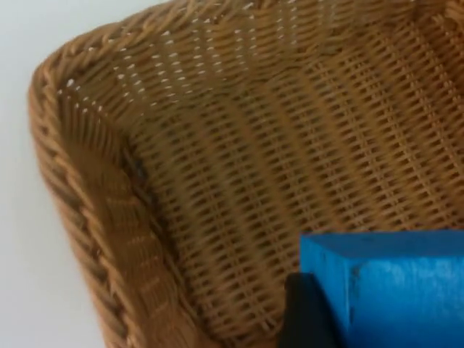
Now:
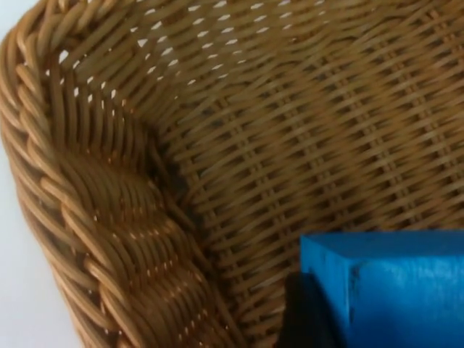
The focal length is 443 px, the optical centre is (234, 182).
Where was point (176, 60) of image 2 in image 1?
[143, 88]
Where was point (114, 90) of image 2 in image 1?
[100, 106]
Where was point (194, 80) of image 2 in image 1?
[155, 103]
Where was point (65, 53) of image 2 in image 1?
[71, 80]
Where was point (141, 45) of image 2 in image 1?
[120, 78]
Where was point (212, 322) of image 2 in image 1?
[161, 264]
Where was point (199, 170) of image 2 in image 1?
[156, 164]
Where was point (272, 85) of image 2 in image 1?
[210, 108]
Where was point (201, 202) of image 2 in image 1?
[157, 186]
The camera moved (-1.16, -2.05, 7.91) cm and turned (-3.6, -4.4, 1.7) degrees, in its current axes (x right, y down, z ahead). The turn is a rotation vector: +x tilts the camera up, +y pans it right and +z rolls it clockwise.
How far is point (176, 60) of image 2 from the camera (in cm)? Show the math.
Match in image 1: (143, 88)
Lens distortion: small
Corrected for the turn = (143, 88) rotated by (3.6, 4.4, -1.7) degrees = (174, 62)
Disparity in x = 174 − 176 = -2 px, too small to triangulate
Estimated depth ≈ 16.0 cm
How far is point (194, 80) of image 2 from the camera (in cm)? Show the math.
Match in image 1: (155, 103)
Lens distortion: small
Corrected for the turn = (155, 103) rotated by (3.6, 4.4, -1.7) degrees = (186, 77)
Disparity in x = 186 − 194 = -8 px, too small to triangulate
Estimated depth ≈ 17.0 cm
